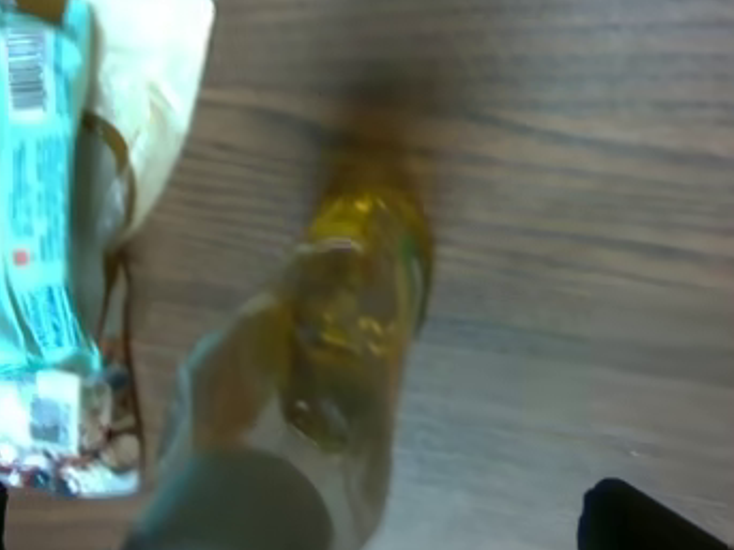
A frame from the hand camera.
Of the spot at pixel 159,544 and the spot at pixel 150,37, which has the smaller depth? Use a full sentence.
Between the spot at pixel 159,544 and the spot at pixel 150,37, the one closer to the camera is the spot at pixel 159,544.

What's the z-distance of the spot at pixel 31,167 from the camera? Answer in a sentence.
The distance between the camera and the spot at pixel 31,167 comes out to 208 millimeters.

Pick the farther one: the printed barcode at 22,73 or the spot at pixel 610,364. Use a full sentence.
Depth comparison of the printed barcode at 22,73 and the spot at pixel 610,364: the farther is the spot at pixel 610,364.

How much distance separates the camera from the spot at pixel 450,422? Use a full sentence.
The depth at the spot at pixel 450,422 is 260 millimeters.

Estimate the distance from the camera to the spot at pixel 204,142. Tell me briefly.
The spot at pixel 204,142 sits 240 millimeters from the camera.

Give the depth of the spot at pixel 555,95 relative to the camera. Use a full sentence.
From the viewpoint of this photo, the spot at pixel 555,95 is 220 millimeters away.

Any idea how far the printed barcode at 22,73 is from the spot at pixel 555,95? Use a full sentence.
The direct distance between the printed barcode at 22,73 and the spot at pixel 555,95 works out to 167 millimeters.

